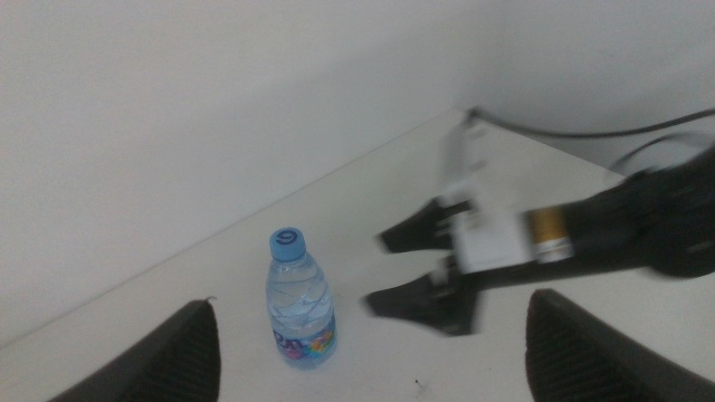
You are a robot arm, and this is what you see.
- the bottle forward distance from tips along the approach axis: 31 cm.
